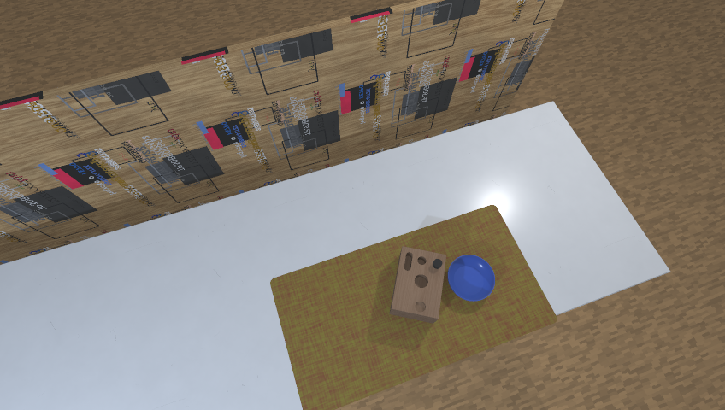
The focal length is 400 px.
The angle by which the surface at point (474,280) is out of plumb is 90 degrees.
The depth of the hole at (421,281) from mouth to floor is 20 mm.
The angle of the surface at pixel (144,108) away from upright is 0 degrees.
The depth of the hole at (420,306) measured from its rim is 7 mm.
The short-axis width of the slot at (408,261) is 15 mm.
